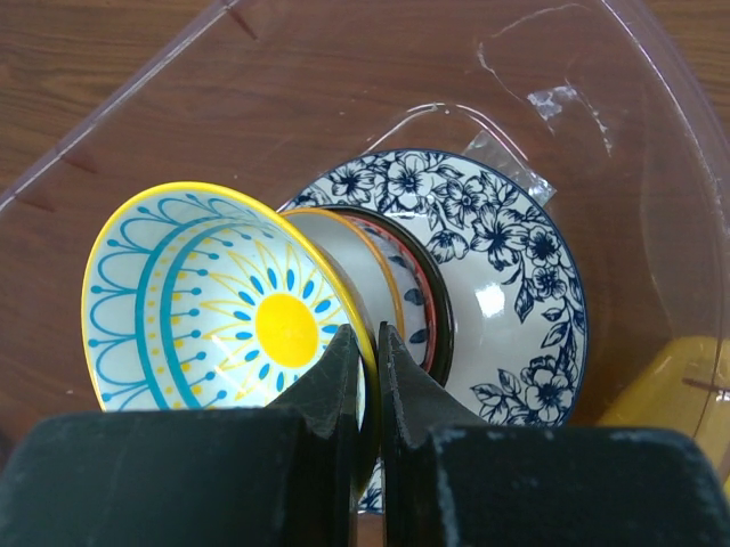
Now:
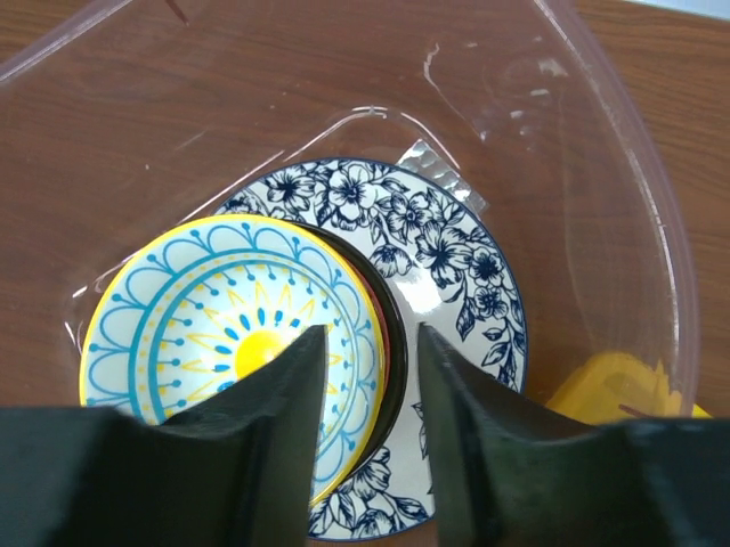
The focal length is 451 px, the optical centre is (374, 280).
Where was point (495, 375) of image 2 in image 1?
[555, 356]
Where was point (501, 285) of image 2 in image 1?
[558, 263]
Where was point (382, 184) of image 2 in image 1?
[437, 171]
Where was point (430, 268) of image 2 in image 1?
[487, 251]
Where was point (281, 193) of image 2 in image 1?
[344, 187]
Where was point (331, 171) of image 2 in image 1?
[389, 163]
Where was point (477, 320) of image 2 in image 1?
[536, 301]
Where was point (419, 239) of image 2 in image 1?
[475, 223]
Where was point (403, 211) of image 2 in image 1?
[458, 196]
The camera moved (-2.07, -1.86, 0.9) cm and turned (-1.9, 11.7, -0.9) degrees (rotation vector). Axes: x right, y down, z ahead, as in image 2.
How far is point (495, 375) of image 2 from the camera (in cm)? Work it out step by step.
Same point in image 1: (555, 356)
Lens distortion: small
With the camera's turn undone = (555, 356) rotated by (1.9, -11.7, 0.9) degrees = (453, 339)
Disparity in x = 453 - 495 = -42 px
Pixels from centre = 453 - 374 = 79 px
Depth = (focal length · move right - pixels from centre · move ahead) / disparity = (451 · (-2.07) - 79 · 0.9) / (-42) = (-933.57 - 71.1) / (-42) = -1004.67 / (-42) = 23.9 cm
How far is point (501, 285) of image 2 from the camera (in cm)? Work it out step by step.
Same point in image 1: (558, 263)
Lens distortion: small
With the camera's turn undone = (558, 263) rotated by (1.9, -11.7, 0.9) degrees = (458, 251)
Disparity in x = 458 - 501 = -43 px
Pixels from centre = 458 - 374 = 84 px
Depth = (focal length · move right - pixels from centre · move ahead) / disparity = (451 · (-2.07) - 84 · 0.9) / (-43) = (-933.57 - 75.6) / (-43) = -1009.17 / (-43) = 23.5 cm
